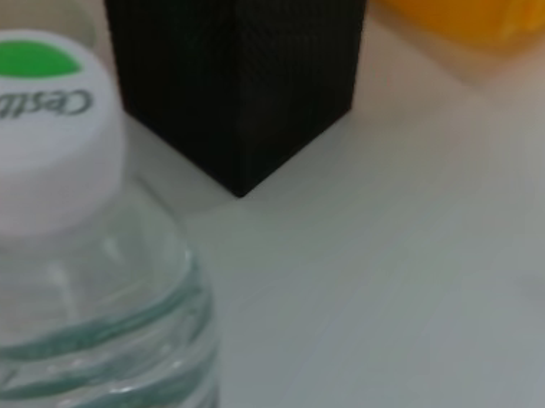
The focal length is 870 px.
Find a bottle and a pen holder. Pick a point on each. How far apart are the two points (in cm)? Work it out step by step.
Bottle: pixel (68, 332), depth: about 16.9 cm
Pen holder: pixel (233, 30), depth: about 27.8 cm
Difference in the image plane: about 9.0 cm
Depth difference = 27.8 - 16.9 = 10.9 cm
Distance = sqrt(difference in the image plane^2 + depth difference^2) = sqrt(9.0^2 + 10.9^2) = 14.1 cm
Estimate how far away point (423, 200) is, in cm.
35.1
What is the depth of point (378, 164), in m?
0.361
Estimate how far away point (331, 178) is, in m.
0.356
